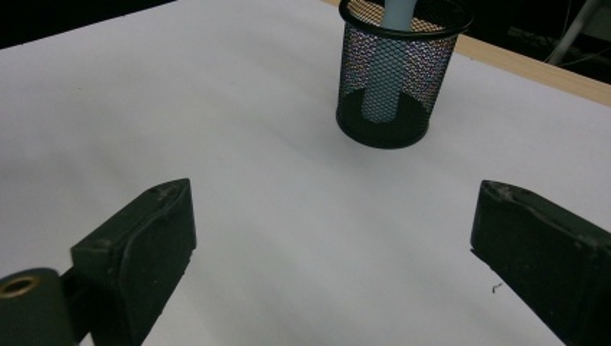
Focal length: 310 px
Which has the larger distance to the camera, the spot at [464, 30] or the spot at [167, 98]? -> The spot at [167, 98].
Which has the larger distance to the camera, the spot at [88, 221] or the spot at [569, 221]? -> The spot at [88, 221].
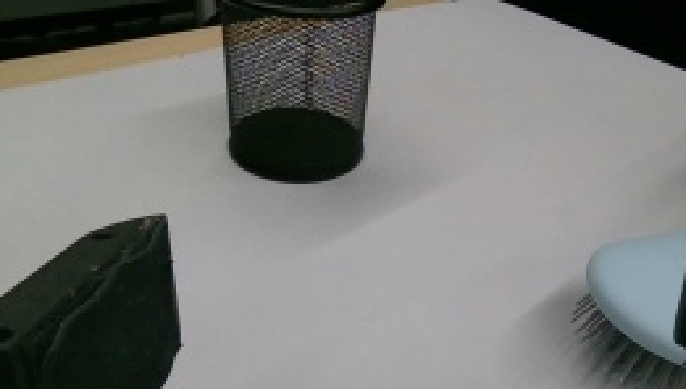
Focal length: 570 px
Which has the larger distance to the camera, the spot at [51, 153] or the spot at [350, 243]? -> The spot at [51, 153].
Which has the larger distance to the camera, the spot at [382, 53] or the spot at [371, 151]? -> The spot at [382, 53].
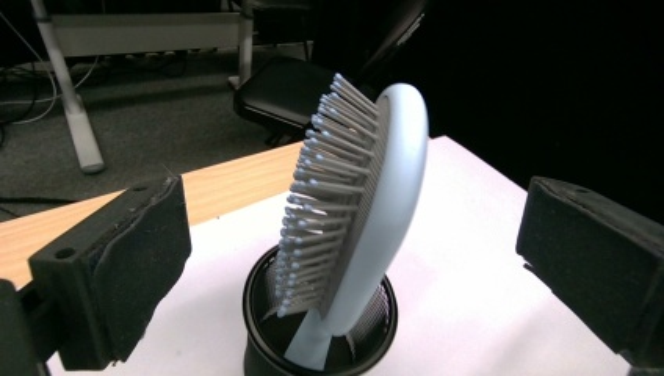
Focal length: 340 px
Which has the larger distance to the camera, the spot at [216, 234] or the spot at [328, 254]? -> The spot at [216, 234].
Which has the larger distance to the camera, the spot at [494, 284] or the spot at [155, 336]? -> The spot at [494, 284].
